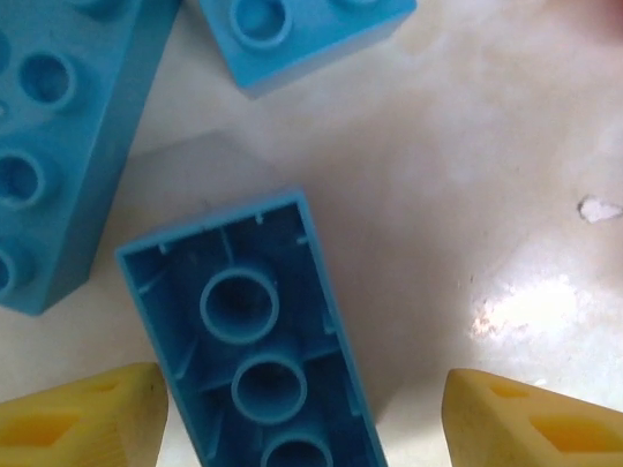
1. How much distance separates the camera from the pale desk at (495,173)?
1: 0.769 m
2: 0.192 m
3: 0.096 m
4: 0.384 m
3
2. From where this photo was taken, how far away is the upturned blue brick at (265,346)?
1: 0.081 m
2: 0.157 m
1
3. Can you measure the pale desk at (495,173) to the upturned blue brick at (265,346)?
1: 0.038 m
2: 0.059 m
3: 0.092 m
2
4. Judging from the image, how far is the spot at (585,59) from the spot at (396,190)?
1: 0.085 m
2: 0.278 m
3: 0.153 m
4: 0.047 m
4
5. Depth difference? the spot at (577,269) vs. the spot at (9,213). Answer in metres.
0.028 m
